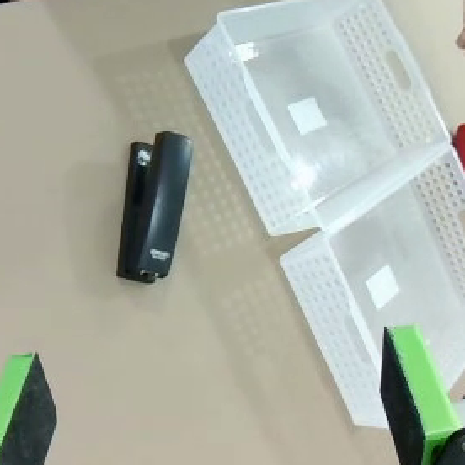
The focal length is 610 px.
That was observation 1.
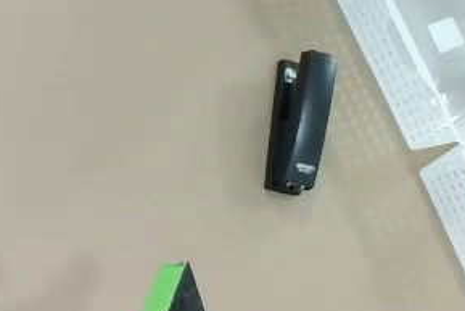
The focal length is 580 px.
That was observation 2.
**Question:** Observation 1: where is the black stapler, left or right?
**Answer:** left

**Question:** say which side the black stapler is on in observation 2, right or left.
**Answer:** right

